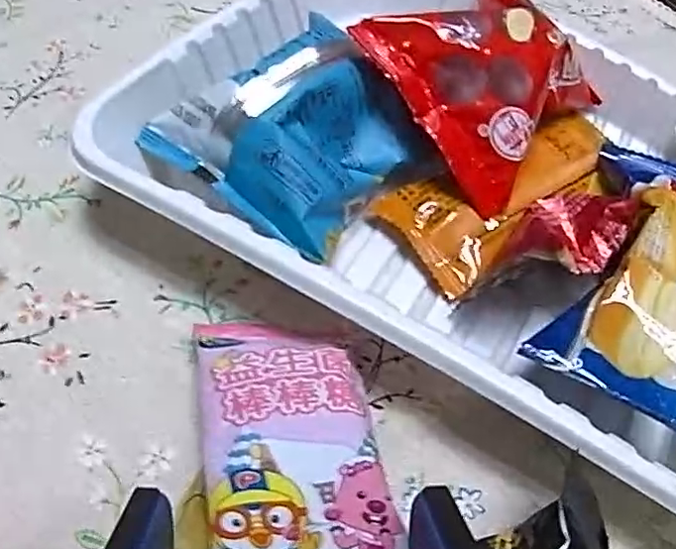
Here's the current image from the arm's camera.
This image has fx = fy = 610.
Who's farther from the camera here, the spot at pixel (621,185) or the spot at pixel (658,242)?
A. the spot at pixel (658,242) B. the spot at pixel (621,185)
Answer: B. the spot at pixel (621,185)
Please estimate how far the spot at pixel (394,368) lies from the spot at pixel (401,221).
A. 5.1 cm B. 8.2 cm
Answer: A. 5.1 cm
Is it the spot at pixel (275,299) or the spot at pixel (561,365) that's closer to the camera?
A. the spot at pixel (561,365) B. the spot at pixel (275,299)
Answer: A. the spot at pixel (561,365)
